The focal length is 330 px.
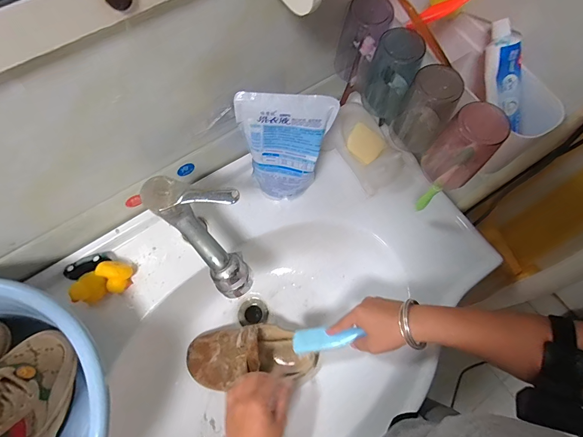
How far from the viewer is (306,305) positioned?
25.76 inches

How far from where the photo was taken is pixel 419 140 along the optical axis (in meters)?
0.429

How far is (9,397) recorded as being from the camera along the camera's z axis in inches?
14.20

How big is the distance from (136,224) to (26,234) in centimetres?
14.4

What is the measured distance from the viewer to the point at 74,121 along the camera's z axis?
1.220 feet

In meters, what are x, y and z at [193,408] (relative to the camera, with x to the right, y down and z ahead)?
(-0.161, 0.315, 0.550)

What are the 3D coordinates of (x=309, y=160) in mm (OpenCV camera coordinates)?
(28, -85, 477)

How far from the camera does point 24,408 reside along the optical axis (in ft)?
1.214

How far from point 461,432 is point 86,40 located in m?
0.454

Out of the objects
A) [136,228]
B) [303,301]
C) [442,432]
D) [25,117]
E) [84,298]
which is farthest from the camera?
[303,301]

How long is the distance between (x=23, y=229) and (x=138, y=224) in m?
0.150

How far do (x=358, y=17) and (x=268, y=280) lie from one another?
477 mm

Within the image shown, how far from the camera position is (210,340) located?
60.1 cm

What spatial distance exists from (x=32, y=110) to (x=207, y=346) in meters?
0.441

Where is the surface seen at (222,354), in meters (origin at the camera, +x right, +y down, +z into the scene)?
(-0.121, 0.241, 0.585)

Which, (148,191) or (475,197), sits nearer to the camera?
(148,191)

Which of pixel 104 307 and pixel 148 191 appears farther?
pixel 104 307

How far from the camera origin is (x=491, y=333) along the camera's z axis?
37.1 centimetres

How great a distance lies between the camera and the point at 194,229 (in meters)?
0.450

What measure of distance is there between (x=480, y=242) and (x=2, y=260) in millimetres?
731

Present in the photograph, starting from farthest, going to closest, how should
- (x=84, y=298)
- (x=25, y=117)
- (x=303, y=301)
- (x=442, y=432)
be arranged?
(x=303, y=301), (x=84, y=298), (x=25, y=117), (x=442, y=432)

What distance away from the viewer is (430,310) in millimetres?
424

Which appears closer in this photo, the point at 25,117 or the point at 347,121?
the point at 25,117
